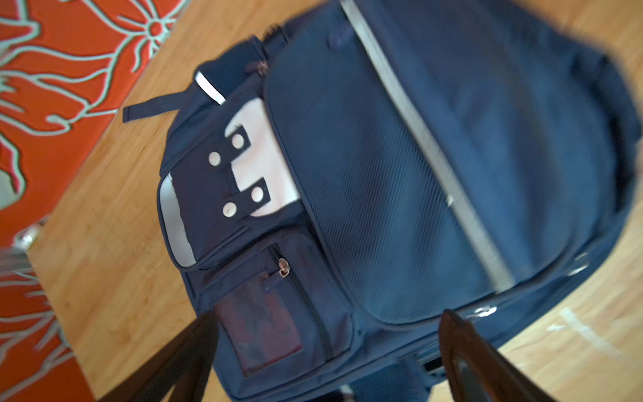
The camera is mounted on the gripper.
### How far forward of the tool tip is the bag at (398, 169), along the tool axis? Write numbers in words.
Eighty-two millimetres

### How far forward of the tool tip is the silver strip at (170, 211), along the tool axis? Write numbers in words.
One hundred eighty-three millimetres

### Would the gripper have to move left or right to meet the bag?
Right

### Work out how far left or right the silver strip at (170, 211) is from the claw. Write numbers in words.
Left by one hundred ninety millimetres

